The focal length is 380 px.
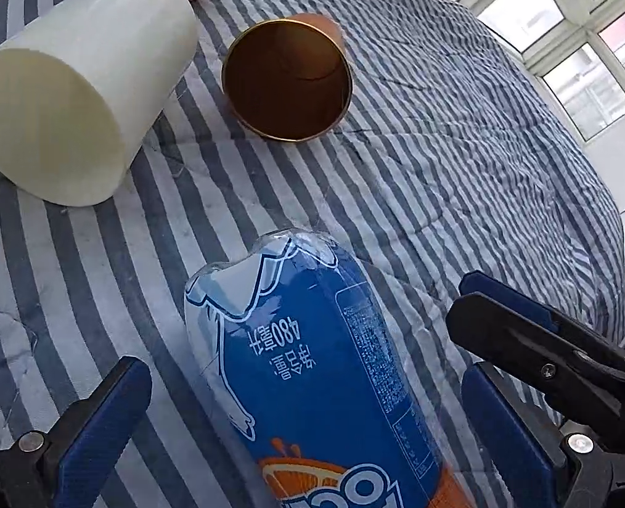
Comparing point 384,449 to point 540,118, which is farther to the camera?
point 540,118

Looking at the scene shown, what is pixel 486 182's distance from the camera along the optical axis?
36.9 centimetres

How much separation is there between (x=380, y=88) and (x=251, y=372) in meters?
0.30

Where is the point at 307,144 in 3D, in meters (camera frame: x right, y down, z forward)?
(-0.003, -0.068, 0.228)

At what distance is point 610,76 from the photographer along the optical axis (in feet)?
3.78

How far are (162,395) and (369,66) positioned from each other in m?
0.33

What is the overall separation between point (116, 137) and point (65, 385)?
0.09 m

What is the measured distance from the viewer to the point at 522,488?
65 mm

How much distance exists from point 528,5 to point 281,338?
150.5 cm

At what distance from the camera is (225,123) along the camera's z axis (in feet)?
0.65

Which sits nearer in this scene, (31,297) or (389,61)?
(31,297)

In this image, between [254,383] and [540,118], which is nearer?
[254,383]

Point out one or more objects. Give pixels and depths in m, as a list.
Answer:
- white cup [78, 94]: 0.088 m
- copper-lined orange cup [288, 81]: 0.216 m

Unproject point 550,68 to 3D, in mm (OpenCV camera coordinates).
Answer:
(1099, -845, 1335)

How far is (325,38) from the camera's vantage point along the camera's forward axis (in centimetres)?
16.5

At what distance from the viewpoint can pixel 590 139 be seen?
1.30 meters

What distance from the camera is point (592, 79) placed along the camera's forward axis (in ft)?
4.03

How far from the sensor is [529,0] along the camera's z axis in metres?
0.97
